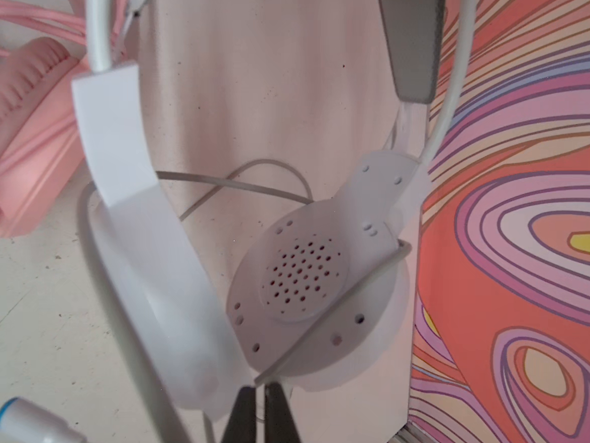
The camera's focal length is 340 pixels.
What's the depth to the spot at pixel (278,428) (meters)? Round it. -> 0.08 meters
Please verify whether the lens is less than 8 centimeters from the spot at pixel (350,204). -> no
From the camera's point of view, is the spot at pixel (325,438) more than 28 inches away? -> no
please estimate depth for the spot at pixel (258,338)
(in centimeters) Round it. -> 18 centimeters
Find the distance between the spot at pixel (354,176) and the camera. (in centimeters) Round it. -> 21 centimeters
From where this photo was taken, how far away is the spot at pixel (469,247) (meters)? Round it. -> 0.56 meters
